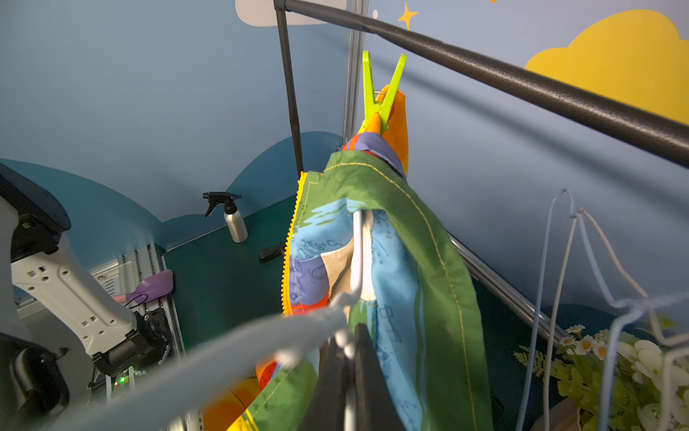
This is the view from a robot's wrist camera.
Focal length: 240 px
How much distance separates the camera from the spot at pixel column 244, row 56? 61.6cm
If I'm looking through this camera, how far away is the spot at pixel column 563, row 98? 14.9cm
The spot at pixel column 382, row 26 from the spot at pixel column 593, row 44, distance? 38.3cm
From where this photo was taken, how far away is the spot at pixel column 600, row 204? 44.5cm
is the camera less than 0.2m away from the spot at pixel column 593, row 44 No
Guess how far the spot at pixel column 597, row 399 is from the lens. 32.2cm
